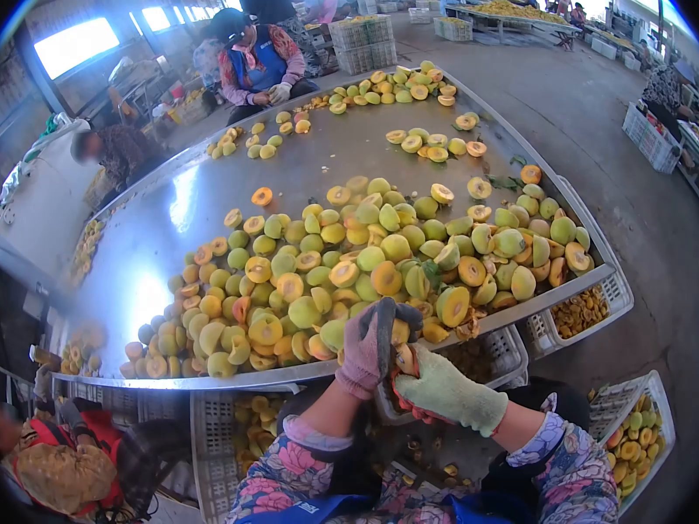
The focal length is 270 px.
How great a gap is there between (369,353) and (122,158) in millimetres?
1754

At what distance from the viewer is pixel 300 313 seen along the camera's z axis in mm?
458

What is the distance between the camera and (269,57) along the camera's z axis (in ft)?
3.302

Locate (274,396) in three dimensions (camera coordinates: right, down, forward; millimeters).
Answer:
(-228, 410, 723)

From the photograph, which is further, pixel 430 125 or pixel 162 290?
pixel 430 125

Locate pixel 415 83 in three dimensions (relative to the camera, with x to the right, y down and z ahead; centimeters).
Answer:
(24.7, -67.2, 82.0)

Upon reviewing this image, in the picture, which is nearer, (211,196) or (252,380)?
(252,380)

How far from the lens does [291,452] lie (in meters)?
0.277

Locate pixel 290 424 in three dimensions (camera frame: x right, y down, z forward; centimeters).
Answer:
(-7.9, 21.8, 30.5)

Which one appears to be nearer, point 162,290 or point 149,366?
point 149,366

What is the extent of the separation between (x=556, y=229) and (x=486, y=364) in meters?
0.472

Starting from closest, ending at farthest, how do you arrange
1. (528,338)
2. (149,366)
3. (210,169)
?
(149,366) → (528,338) → (210,169)

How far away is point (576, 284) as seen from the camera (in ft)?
1.152

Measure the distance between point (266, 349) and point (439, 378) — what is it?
32.1 centimetres

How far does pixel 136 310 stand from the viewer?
2.073 feet

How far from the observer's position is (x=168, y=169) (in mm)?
1035

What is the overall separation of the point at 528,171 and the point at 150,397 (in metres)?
1.425

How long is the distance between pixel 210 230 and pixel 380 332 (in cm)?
63.7

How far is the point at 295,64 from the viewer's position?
1069mm

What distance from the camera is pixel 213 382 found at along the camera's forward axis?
0.434 m

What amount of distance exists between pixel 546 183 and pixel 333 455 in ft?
3.262

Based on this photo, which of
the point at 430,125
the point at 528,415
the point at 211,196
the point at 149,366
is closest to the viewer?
the point at 528,415

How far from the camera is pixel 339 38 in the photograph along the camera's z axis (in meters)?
1.788
